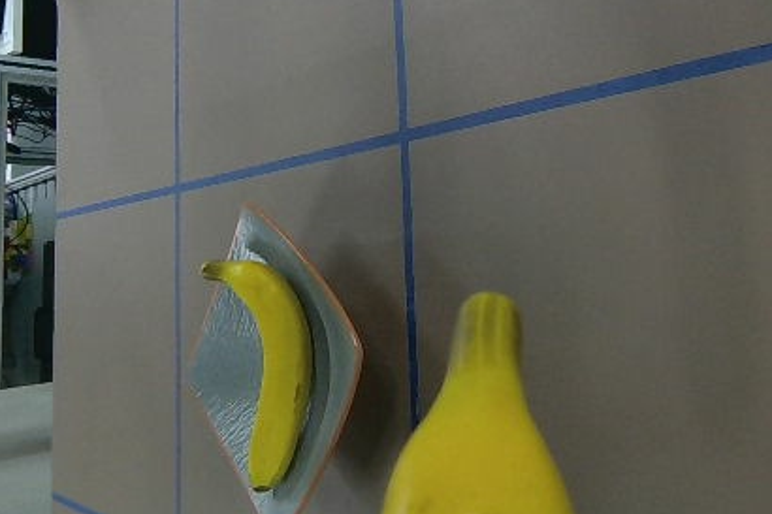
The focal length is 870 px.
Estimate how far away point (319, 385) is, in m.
0.684
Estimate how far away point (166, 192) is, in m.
1.024
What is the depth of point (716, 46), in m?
0.501
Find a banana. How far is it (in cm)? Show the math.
Pixel: (257, 283)
Opposite edges: (246, 261), (291, 459)
Size in pixels = √((291 − 246)² + (459 − 261)²) = 203 px
Actual size ≈ 16.3 cm
Distance from the camera = focal length × actual size / size in pixels = 870 × 16.3 / 203 = 69.9 cm
